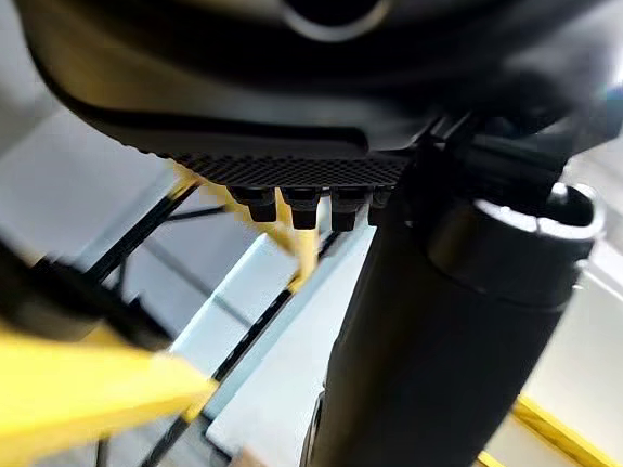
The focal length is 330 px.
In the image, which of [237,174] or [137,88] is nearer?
[137,88]

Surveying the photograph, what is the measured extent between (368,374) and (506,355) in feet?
0.082

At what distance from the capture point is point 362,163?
0.070 meters

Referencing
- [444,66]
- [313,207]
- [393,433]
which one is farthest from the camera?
[313,207]

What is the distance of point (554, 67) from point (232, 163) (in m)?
0.059

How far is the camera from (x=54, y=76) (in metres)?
0.051

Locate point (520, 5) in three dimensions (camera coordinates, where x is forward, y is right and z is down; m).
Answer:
(0.037, 0.024, -0.026)

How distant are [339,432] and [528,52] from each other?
0.076 m

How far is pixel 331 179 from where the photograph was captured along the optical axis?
83mm

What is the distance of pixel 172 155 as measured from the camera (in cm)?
6.7

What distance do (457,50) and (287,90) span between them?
0.023 meters

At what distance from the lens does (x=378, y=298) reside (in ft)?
0.197

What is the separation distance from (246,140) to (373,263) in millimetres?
32

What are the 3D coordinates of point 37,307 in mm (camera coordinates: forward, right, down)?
(376, -308, 84)

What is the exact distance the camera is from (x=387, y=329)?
59mm

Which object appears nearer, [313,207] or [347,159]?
[347,159]

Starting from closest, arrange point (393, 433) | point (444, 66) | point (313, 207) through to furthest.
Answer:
point (444, 66), point (393, 433), point (313, 207)

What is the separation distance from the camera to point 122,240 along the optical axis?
72.5cm

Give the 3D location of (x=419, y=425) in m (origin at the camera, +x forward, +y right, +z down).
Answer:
(0.062, 0.021, 0.038)

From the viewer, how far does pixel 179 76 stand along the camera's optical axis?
4.8 centimetres

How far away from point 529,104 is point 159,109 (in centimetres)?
5.5

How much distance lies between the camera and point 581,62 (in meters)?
0.041

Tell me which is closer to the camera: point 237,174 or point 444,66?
point 444,66
